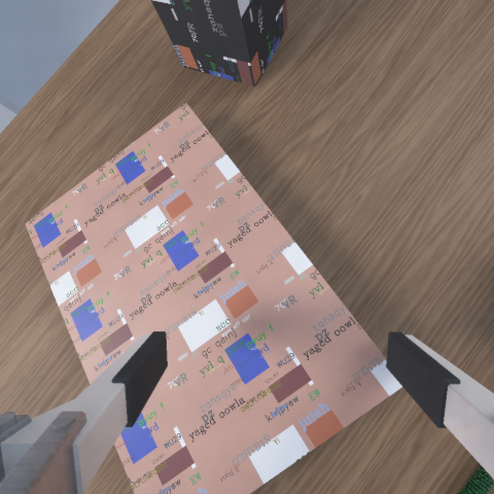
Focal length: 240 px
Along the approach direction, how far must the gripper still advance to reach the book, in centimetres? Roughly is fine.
To be level with the book, the gripper must still advance 3 centimetres.
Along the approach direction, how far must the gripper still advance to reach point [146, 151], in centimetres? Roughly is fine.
To be level with point [146, 151], the gripper must still advance 7 centimetres.
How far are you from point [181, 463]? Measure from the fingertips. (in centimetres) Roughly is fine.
The gap from the gripper tips to point [181, 463] is around 8 centimetres.
